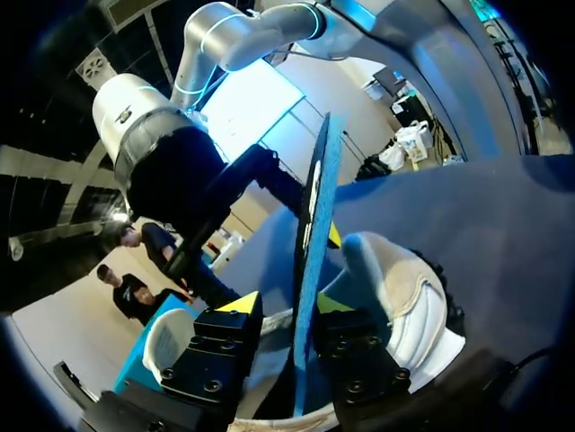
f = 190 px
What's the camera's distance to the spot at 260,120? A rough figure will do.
1.46 meters
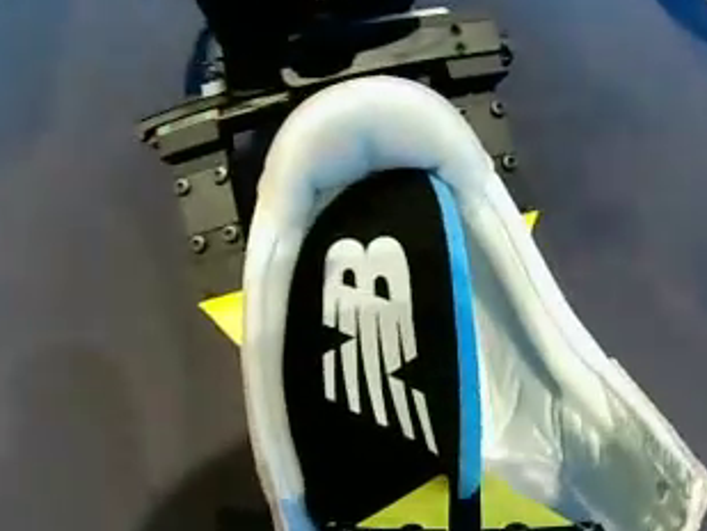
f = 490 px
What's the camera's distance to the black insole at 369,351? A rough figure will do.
0.11 meters
